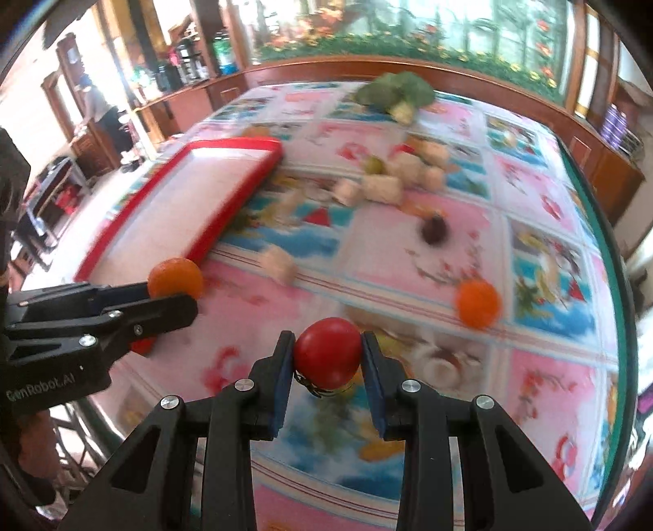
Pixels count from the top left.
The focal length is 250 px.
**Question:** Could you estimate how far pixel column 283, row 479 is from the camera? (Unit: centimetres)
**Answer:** approximately 12.0 centimetres

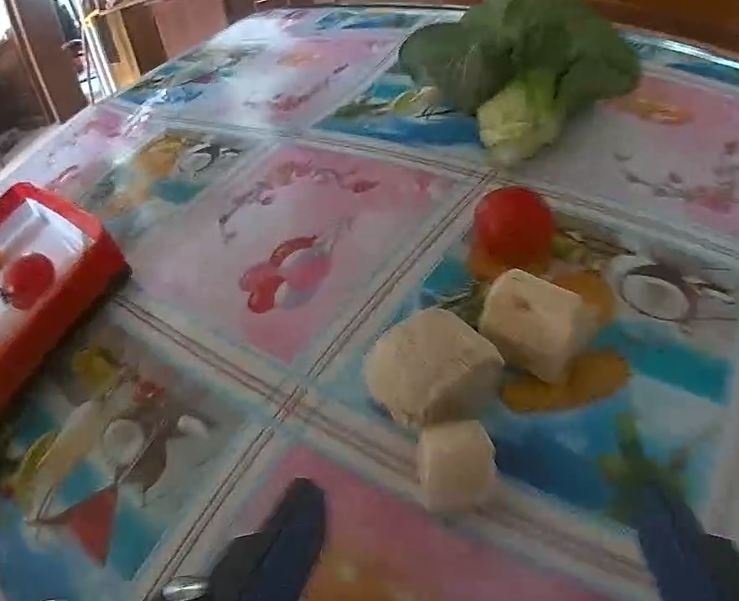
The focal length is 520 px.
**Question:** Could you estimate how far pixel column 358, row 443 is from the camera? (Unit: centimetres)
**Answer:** approximately 16.0 centimetres

